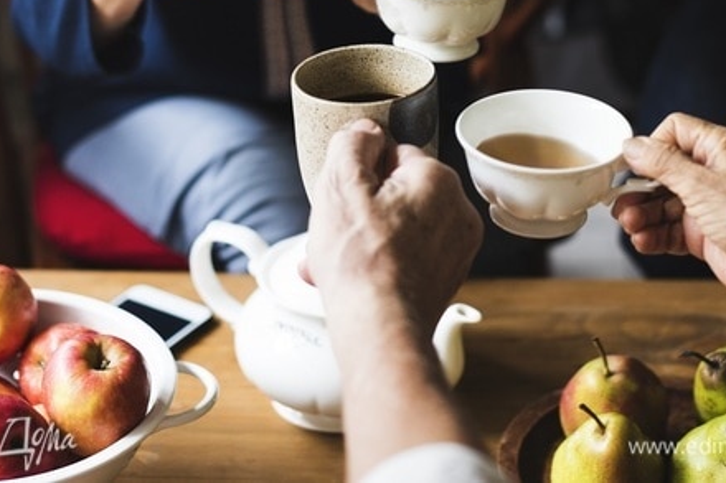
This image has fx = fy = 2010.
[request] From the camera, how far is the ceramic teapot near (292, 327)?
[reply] 1.361 meters
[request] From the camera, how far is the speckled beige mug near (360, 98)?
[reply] 1.271 meters
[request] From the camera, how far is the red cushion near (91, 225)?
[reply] 1.744 meters
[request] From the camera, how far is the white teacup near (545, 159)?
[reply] 1.287 meters
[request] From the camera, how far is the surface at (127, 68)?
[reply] 1.737 meters
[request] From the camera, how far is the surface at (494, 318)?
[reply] 1.507 meters
